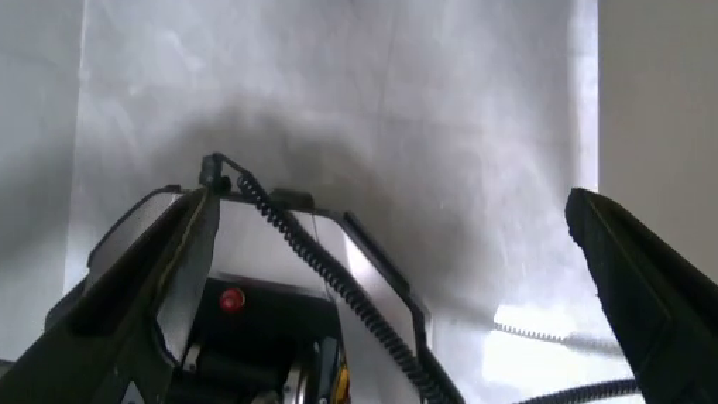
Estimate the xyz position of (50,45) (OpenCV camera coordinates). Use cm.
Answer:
(-51.7, -26.1, 77.9)

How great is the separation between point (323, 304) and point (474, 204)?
30.4 cm

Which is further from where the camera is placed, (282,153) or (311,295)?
(282,153)

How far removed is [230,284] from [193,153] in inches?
13.00

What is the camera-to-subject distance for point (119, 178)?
84.7 centimetres

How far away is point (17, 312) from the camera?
815 millimetres

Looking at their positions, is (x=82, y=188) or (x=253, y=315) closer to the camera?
(x=253, y=315)

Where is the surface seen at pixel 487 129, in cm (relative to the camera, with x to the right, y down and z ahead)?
(19.7, -11.2, 71.5)

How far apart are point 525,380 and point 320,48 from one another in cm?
62.5

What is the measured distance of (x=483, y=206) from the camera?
2.369 ft

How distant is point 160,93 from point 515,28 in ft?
1.974

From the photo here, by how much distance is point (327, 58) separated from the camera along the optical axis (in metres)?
0.757

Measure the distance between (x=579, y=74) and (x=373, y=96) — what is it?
309 mm

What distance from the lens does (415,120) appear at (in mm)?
736

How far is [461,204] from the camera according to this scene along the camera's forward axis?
72.8 centimetres

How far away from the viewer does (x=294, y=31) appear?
0.766m

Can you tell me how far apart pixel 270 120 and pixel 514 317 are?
0.508m

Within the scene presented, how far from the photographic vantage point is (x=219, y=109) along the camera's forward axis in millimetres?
799

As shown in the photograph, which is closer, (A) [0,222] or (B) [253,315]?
(B) [253,315]

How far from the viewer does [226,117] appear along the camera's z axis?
0.798 metres

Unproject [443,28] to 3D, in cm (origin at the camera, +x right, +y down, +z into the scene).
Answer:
(13.0, -26.7, 72.0)
